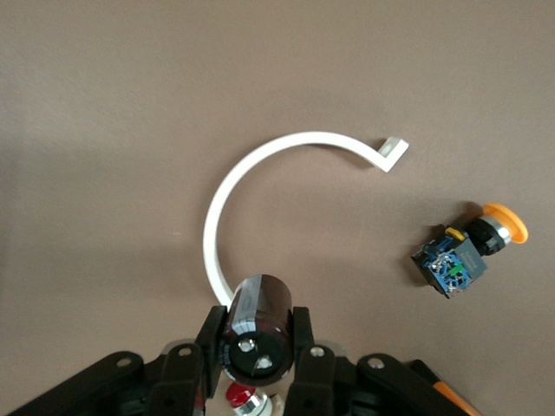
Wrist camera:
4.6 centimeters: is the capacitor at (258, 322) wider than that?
No
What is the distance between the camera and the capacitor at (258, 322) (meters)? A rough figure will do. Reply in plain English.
The capacitor at (258, 322) is at a depth of 0.13 meters.
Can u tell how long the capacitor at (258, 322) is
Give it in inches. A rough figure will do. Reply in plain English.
The actual length of the capacitor at (258, 322) is close to 2 inches.
